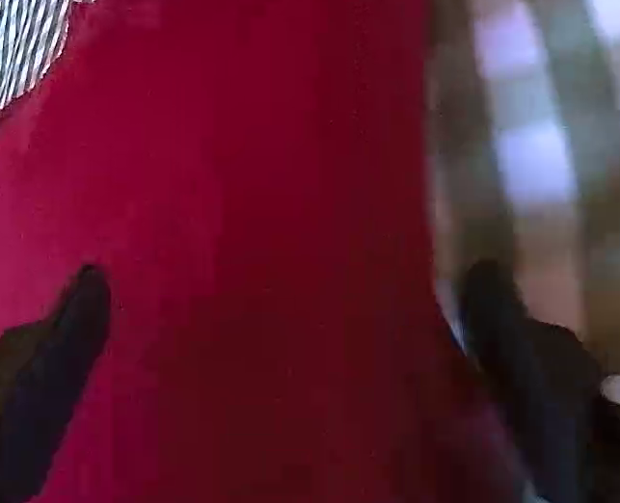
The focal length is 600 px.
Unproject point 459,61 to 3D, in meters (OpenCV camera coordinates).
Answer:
(0.036, -0.044, 0.132)

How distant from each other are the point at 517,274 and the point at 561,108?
3.5 cm

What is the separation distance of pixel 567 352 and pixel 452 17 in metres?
0.088

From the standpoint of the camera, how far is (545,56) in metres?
0.118

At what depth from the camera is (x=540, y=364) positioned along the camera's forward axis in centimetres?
8.6

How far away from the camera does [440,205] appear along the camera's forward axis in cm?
13.0

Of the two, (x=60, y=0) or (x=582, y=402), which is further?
(x=60, y=0)

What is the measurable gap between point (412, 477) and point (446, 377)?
0.022 meters

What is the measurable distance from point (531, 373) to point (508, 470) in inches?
1.28

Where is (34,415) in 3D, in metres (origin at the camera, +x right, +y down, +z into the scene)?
(-0.044, 0.029, 0.088)

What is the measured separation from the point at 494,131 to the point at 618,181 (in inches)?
1.22

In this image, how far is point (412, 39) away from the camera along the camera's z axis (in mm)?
137

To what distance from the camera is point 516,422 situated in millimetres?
89

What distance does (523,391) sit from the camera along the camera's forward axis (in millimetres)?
88

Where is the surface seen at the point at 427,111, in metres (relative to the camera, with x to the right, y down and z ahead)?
(0.028, -0.032, 0.136)

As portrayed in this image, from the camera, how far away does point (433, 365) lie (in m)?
0.118

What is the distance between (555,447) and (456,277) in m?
0.052

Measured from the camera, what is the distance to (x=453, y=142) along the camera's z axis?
0.427ft

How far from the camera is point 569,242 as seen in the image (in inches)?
4.29
